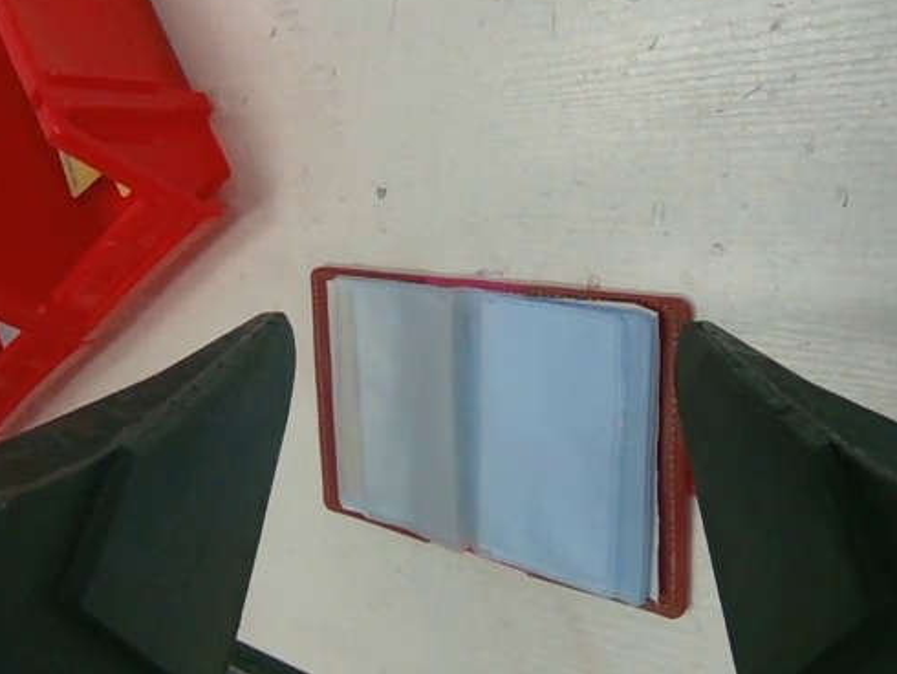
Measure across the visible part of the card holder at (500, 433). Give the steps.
Physical span ≈ 10.2 cm
Edge pixels: (489, 558), (513, 284)
Span in pixels = sqrt((513 - 489)^2 + (558 - 284)^2) = 275 px
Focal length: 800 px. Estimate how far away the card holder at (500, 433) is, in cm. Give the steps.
Depth = focal length * physical span / span in pixels = 800 * 10.2 / 275 = 29.7 cm
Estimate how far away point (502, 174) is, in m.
0.276
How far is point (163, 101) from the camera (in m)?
0.330
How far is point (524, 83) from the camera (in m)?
0.267
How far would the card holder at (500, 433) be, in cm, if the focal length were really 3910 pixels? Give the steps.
Depth = focal length * physical span / span in pixels = 3910 * 10.2 / 275 = 145.0 cm
